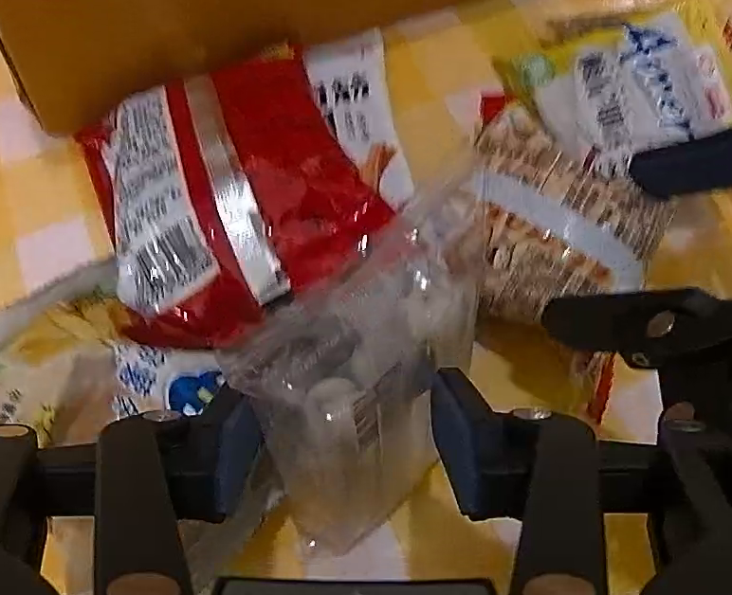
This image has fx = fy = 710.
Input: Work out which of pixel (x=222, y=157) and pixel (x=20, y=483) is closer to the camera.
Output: pixel (x=20, y=483)
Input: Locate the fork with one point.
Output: The camera can't see the fork from here.
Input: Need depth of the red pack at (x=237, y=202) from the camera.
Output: 187 millimetres
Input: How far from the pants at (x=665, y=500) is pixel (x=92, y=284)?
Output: I can't find the pants in this picture.
